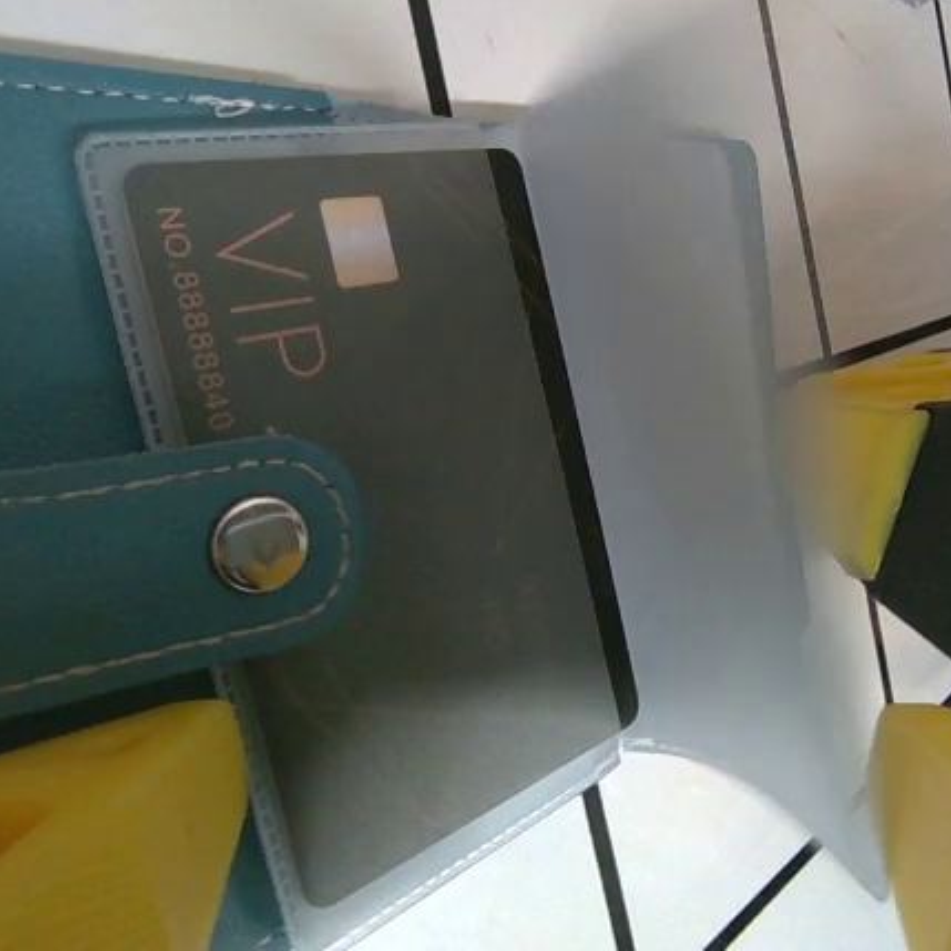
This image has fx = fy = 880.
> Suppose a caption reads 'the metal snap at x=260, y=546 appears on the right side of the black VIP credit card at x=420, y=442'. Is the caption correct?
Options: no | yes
no
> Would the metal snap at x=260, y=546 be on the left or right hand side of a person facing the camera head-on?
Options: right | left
right
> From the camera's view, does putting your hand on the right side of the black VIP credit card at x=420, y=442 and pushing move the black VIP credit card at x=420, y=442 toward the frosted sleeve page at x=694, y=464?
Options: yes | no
no
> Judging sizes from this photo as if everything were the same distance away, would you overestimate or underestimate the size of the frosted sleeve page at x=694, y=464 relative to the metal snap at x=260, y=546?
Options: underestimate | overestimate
underestimate
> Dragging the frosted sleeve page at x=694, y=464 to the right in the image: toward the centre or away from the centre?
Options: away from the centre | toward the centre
away from the centre
